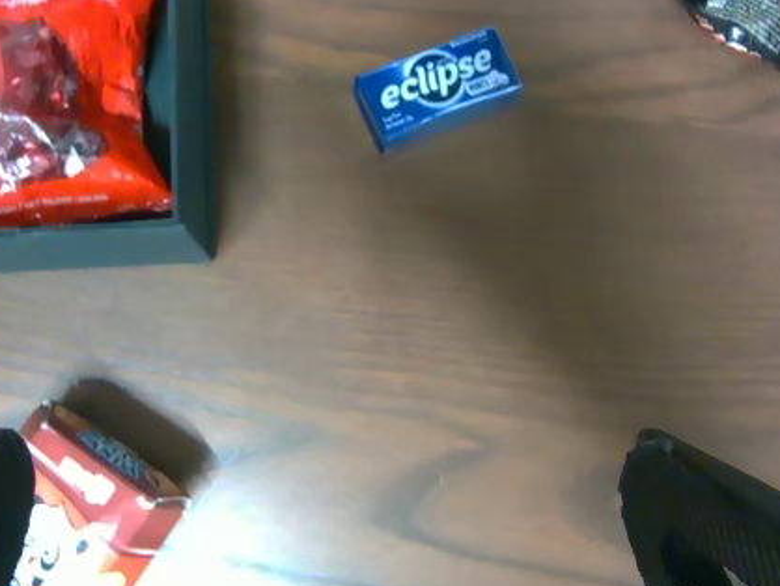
Input: Keeping the gripper fixed, which way in the image must the small dark candy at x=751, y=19 be moved to line up with it: left or right?
Output: left
Input: In the image, which vertical direction moves the gripper away from the small dark candy?
Output: down
Input: Does moving the gripper forward 20 centimeters result in the fingertips stopping short of the small dark candy? Return a boolean.
Output: true
